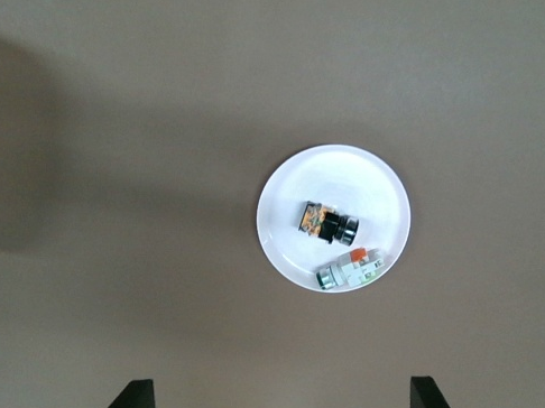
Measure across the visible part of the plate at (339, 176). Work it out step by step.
True size ≈ 18.5 cm
Opposite edges: (257, 218), (409, 218)
Apparent size = 409 − 257 = 152 px
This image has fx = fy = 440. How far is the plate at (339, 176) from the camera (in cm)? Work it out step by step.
Distance from the camera = focal length × true size / apparent size = 440 × 18.5 / 152 = 53.6 cm
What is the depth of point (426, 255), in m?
0.552
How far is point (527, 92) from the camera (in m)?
0.494
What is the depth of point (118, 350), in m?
0.596
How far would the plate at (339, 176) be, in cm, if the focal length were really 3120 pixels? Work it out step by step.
Distance from the camera = focal length × true size / apparent size = 3120 × 18.5 / 152 = 379.7 cm
